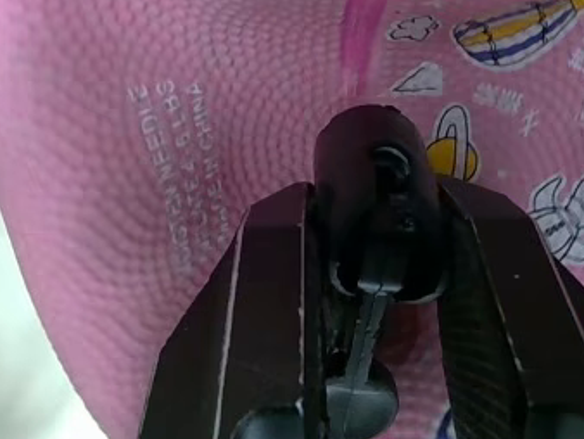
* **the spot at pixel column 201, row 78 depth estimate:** 3.6 inches.
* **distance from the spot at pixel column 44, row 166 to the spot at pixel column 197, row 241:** 0.9 inches.
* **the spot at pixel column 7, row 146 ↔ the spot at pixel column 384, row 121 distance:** 1.9 inches.
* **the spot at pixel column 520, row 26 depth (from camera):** 3.7 inches.
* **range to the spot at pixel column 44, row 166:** 3.4 inches.
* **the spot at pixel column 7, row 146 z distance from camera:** 3.3 inches.
